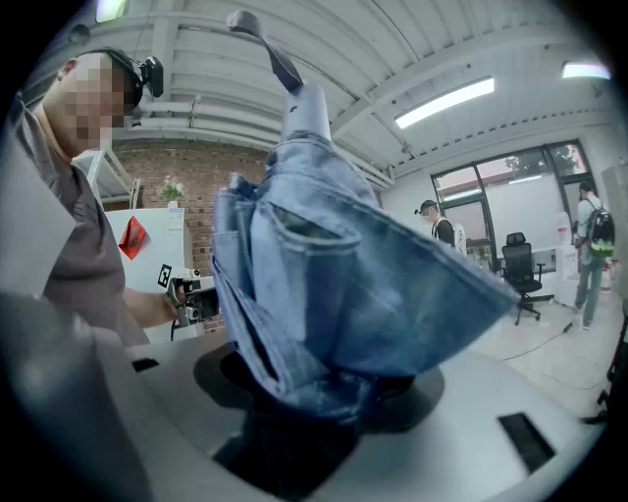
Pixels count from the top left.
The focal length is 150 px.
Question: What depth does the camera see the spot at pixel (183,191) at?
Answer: Around 101.3 cm

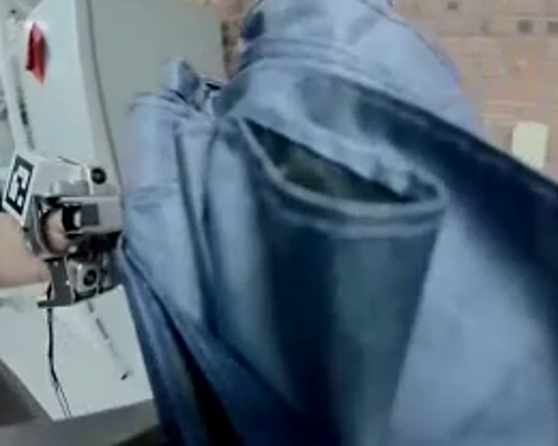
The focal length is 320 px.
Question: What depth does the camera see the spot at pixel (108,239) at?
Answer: Around 32.4 cm

